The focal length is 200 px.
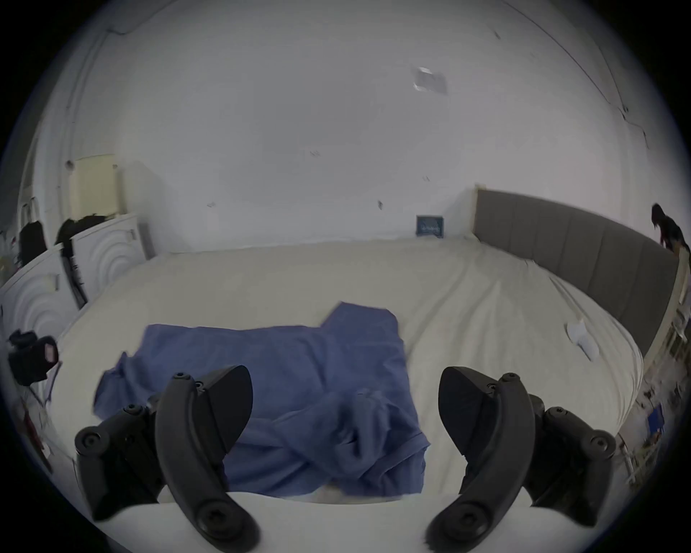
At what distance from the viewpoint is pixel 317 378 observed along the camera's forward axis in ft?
0.944

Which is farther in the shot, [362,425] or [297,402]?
[297,402]

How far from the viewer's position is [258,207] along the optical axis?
1039mm

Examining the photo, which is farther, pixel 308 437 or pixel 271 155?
pixel 271 155

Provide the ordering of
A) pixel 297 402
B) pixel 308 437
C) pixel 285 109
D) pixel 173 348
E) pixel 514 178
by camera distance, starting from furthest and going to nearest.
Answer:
1. pixel 514 178
2. pixel 285 109
3. pixel 173 348
4. pixel 297 402
5. pixel 308 437

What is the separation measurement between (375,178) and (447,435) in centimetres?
111.5

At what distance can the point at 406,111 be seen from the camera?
0.861m

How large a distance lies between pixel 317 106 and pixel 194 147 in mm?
765

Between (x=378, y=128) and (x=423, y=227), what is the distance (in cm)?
62.6

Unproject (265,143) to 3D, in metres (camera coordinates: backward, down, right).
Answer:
(-0.895, -0.719, -0.431)

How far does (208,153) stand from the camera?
0.871 metres

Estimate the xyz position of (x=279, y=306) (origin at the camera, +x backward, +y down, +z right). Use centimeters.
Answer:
(-48.7, 7.3, -16.5)

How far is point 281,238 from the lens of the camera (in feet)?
3.667

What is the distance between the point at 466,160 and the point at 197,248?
179.3 cm

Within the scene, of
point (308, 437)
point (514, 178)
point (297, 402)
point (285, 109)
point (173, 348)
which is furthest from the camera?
point (514, 178)

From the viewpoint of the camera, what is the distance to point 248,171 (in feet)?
3.121

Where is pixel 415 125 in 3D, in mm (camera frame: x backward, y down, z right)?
(-898, -843, 390)

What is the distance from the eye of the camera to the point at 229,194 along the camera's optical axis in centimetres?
99.3

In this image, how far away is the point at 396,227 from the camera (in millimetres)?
1143

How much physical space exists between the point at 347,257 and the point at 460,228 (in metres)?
0.842

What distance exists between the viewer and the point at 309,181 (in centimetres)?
100.7

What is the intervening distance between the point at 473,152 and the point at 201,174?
1.662 metres

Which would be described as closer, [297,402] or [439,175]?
[297,402]
